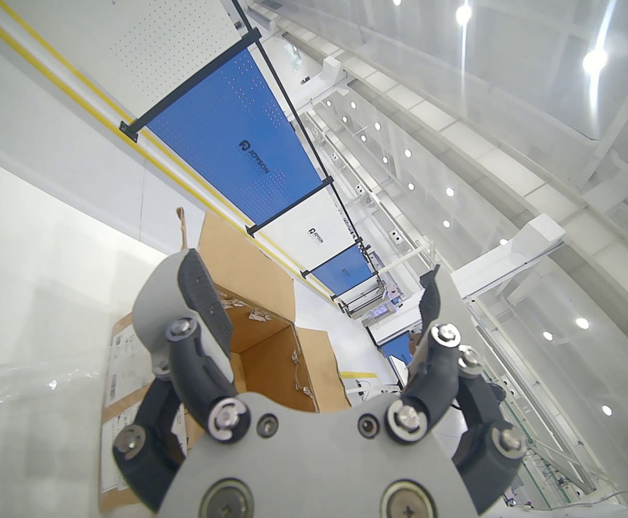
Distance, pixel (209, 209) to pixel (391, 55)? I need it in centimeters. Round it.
approximately 637 cm
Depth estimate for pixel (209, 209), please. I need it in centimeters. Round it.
approximately 221 cm
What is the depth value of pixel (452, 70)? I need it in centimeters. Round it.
approximately 478 cm
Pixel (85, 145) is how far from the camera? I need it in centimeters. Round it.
approximately 133 cm
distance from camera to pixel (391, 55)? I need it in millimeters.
approximately 5613 mm
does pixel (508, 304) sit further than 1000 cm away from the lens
no
